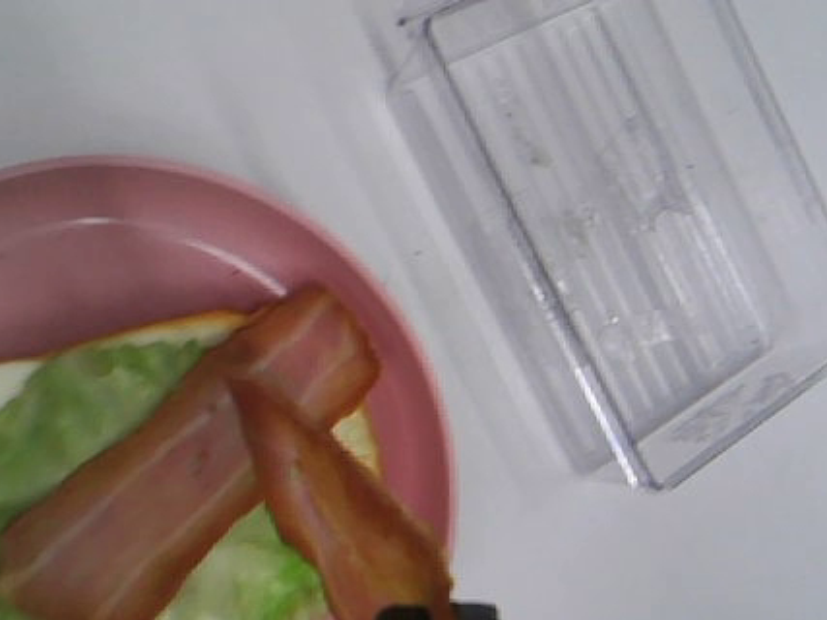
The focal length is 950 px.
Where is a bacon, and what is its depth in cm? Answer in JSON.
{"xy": [105, 551], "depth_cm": 28.0}
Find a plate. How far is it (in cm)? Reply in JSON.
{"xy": [28, 260], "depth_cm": 30.3}
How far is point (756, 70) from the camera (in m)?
0.383
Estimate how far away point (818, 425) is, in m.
0.443
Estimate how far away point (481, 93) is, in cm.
38.5
